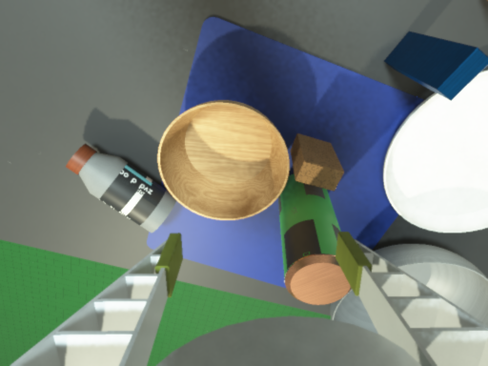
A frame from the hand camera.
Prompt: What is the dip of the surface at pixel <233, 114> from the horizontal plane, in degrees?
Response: Around 0 degrees.

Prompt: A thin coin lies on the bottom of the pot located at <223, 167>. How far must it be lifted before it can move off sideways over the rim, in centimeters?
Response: Around 4.7 cm.

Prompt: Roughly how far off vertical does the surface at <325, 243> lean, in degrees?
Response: Around 0 degrees.

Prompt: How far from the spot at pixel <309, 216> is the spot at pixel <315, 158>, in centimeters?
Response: Around 5.1 cm.

